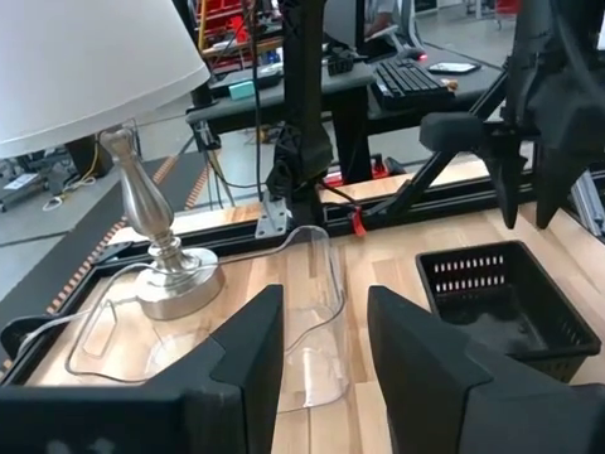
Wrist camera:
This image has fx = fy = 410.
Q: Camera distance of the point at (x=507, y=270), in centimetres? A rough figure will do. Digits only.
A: 46
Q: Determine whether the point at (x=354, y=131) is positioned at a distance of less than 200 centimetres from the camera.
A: Yes.
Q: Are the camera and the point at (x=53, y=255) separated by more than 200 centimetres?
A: Yes.
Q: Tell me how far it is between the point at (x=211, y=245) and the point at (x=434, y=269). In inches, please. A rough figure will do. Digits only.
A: 15
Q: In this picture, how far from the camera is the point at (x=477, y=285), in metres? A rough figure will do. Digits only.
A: 0.47
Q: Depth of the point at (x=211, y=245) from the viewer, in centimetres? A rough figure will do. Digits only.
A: 68
